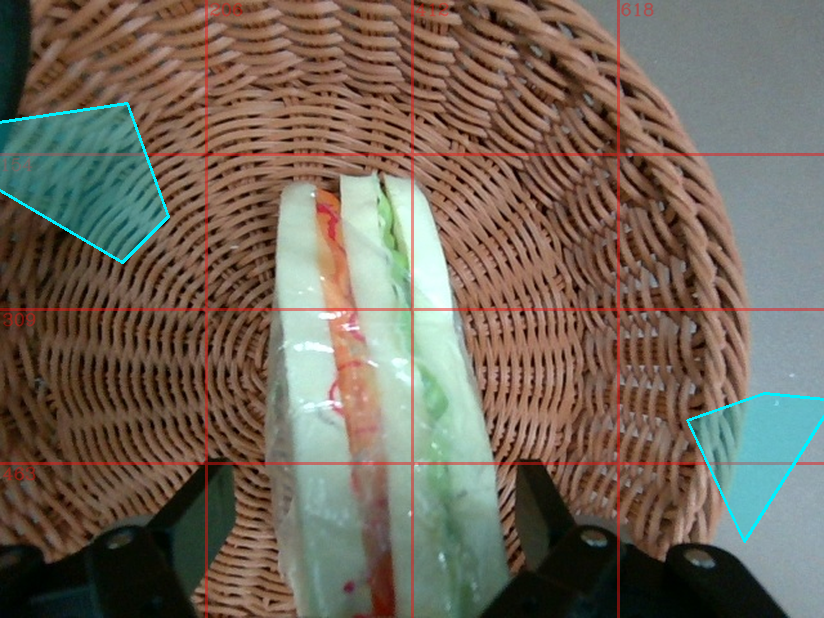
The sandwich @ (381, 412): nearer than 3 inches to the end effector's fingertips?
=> yep
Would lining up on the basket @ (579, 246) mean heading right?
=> yep
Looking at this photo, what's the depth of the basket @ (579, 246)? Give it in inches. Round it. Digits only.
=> 8
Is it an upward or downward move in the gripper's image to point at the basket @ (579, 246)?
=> up
